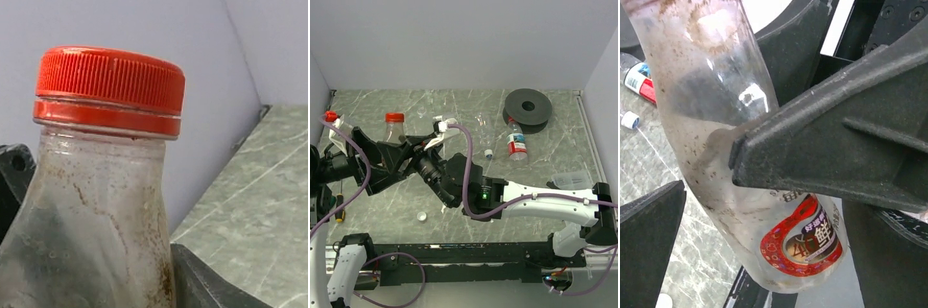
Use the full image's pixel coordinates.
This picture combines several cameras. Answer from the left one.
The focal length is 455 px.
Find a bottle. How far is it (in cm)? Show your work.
Position in the image: (91, 260)
Endpoints: (1, 245), (171, 260)
Size in the image = sqrt((171 - 1)^2 + (260 - 245)^2) = 171 px
Actual size ≈ 4.6 cm
Distance from the camera = focal length * actual size / size in the image = 455 * 4.6 / 171 = 12.2 cm
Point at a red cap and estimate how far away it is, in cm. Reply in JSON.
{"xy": [109, 90], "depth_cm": 10.8}
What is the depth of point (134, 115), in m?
0.109
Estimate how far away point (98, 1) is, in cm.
64.7
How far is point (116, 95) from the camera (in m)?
0.108
